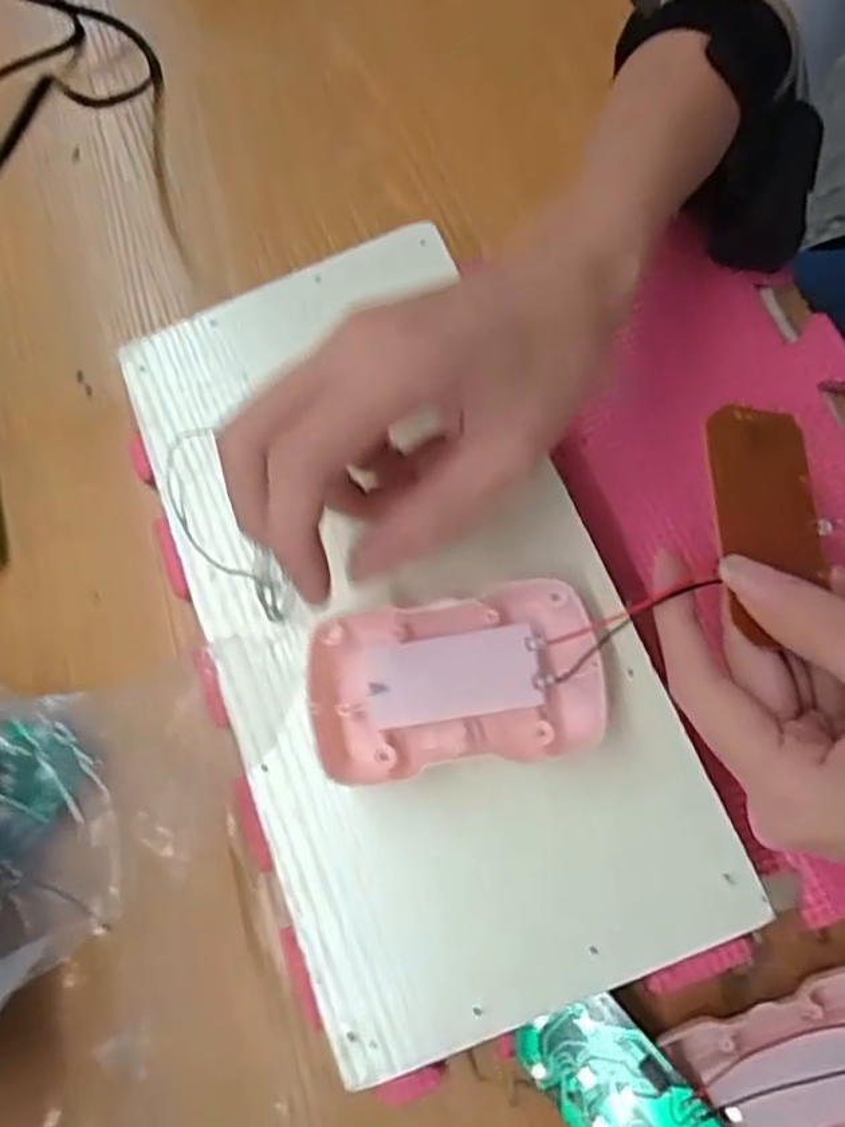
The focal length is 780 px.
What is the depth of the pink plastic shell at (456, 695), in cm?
24.6
